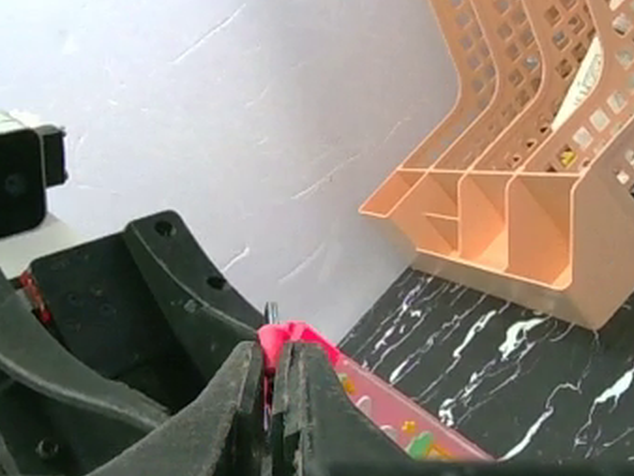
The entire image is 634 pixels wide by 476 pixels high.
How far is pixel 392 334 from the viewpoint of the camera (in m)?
0.723

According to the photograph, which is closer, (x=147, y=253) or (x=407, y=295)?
(x=147, y=253)

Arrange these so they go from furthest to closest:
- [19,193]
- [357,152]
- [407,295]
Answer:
[357,152] → [407,295] → [19,193]

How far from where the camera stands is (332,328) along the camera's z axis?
32.11 inches

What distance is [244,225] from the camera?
79.3 centimetres

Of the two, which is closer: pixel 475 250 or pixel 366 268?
pixel 475 250

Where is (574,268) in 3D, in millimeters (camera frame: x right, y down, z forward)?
(171, 21, 489)

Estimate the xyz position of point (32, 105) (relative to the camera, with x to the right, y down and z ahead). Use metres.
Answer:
(-0.276, -0.128, 0.719)

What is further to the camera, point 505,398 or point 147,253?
point 505,398

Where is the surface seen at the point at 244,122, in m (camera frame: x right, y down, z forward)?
(-0.076, -0.121, 0.785)

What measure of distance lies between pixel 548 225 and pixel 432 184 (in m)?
0.159

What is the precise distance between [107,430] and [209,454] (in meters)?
0.139

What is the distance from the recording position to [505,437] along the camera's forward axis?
48.8 cm

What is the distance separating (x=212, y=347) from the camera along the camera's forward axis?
25.9 cm

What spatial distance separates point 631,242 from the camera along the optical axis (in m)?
0.501

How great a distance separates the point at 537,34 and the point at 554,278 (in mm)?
218

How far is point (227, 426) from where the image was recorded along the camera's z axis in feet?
0.316

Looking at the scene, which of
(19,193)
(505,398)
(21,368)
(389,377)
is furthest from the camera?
(389,377)

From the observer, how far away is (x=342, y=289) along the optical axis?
830mm

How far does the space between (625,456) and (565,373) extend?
94mm

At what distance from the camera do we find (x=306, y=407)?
0.104 metres

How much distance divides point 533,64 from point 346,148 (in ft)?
0.700
